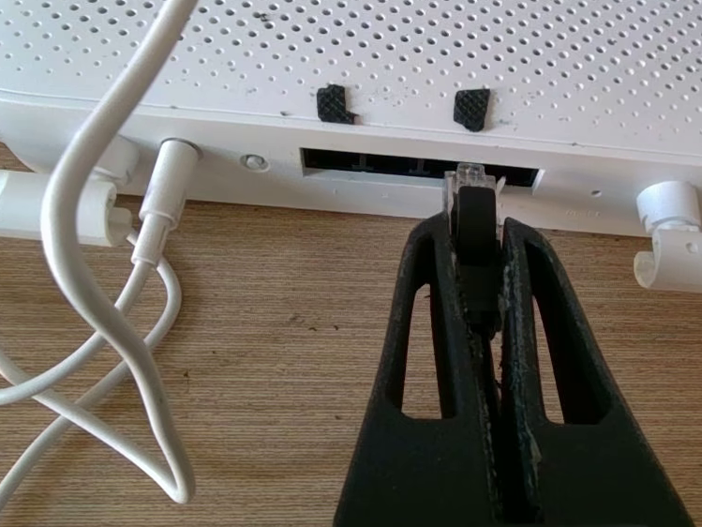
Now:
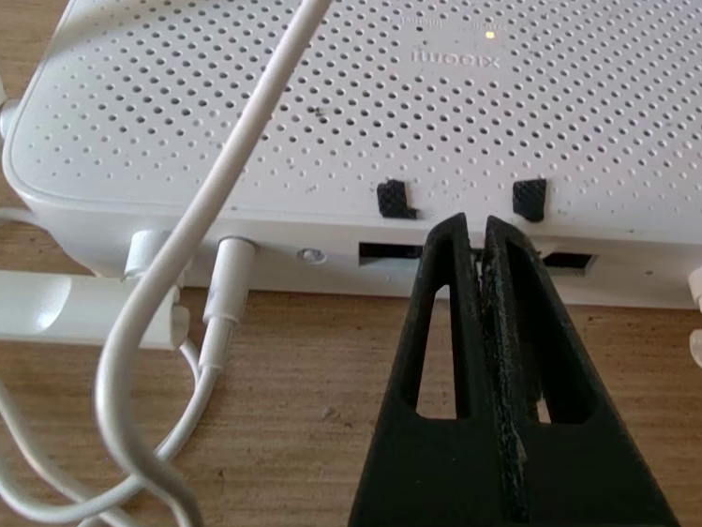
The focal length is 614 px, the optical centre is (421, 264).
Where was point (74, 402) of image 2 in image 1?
[41, 309]
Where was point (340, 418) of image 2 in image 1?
[305, 323]
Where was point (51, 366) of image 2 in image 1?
[18, 275]
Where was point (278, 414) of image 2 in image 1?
[243, 319]
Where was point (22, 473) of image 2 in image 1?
out of view
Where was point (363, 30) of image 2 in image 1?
out of view
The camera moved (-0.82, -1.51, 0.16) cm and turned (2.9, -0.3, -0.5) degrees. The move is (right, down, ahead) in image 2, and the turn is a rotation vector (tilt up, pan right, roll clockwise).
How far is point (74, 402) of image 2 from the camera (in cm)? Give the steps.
Same point in image 1: (41, 309)
Lens distortion: small
With the camera's turn undone = (41, 309) rotated by (-2.9, 0.3, 0.5) degrees = (43, 337)
Parallax in y = 337 − 402 = -65 px
Pixels from centre = 337 − 264 = 73 px
Depth = (focal length × move down − pixels from centre × move ahead) / parallax = (614 × (-1.51) − 73 × 0.16) / (-65) = (-927.14 − 11.68) / (-65) = -938.82 / (-65) = 14.4 cm
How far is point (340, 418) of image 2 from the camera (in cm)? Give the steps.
Same point in image 1: (305, 323)
Lens distortion: small
With the camera's turn undone = (305, 323) rotated by (-2.9, 0.3, 0.5) degrees = (307, 353)
Parallax in y = 353 − 418 = -65 px
Pixels from centre = 353 − 264 = 89 px
Depth = (focal length × move down − pixels from centre × move ahead) / parallax = (614 × (-1.51) − 89 × 0.16) / (-65) = (-927.14 − 14.24) / (-65) = -941.38 / (-65) = 14.5 cm
